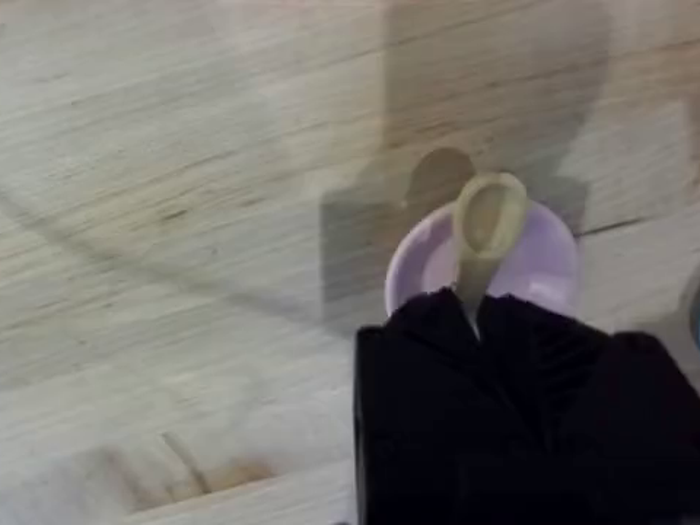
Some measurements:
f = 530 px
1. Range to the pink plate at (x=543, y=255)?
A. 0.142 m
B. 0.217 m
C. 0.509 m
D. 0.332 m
B.
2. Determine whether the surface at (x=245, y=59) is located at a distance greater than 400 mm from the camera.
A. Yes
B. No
B.
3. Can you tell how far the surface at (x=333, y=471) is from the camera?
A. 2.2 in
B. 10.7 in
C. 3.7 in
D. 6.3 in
B.
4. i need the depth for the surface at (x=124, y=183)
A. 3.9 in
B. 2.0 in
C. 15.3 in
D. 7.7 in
D.
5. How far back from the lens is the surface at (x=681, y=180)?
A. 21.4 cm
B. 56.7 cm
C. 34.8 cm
A.
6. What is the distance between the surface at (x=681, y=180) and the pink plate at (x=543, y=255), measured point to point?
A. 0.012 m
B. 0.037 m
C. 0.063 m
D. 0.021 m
C.
